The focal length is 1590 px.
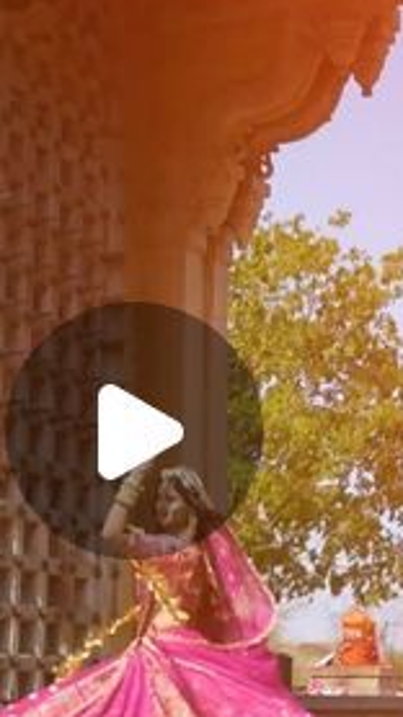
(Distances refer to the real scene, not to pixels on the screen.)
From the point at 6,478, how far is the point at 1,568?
1.39 ft

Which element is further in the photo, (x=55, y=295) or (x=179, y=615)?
(x=55, y=295)

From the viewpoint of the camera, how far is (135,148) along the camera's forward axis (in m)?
9.03

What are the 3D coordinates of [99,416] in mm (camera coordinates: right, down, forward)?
(-525, 299, 8160)

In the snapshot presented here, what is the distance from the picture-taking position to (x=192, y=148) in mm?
9014

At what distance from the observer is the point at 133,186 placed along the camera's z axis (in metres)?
9.01

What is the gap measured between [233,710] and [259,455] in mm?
13899

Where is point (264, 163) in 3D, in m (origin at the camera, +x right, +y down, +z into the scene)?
(0.37, -1.14, 9.44)

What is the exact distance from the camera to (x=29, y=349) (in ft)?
25.4

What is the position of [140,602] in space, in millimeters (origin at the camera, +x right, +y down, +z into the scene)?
(-214, 861, 5568)

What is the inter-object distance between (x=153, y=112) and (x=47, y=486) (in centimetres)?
252

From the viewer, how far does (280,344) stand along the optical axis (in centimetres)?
2029

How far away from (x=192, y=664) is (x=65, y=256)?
336cm

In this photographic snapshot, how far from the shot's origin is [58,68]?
8.19m

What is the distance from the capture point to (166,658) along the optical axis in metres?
5.21

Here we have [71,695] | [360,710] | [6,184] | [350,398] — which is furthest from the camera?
[350,398]

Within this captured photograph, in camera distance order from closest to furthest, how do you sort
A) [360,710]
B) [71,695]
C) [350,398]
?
[71,695], [360,710], [350,398]

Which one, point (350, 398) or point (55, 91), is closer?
point (55, 91)

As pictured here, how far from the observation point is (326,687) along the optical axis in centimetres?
1665

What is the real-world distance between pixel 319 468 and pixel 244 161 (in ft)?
35.8

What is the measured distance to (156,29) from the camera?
9218 mm

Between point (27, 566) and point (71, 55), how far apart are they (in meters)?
2.69
